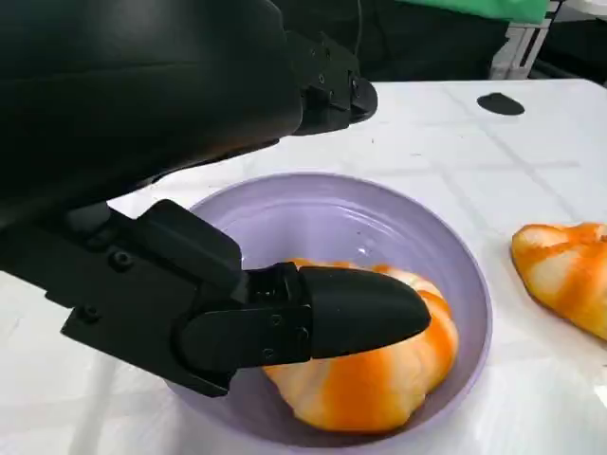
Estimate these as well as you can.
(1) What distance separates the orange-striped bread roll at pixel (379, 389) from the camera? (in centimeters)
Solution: 15.5
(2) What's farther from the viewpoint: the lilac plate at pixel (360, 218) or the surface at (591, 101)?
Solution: surface at (591, 101)
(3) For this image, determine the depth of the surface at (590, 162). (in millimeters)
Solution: 390
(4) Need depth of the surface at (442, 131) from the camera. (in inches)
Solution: 16.6
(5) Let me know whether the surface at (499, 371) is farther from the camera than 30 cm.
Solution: no
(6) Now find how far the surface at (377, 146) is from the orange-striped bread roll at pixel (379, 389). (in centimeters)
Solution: 28.3
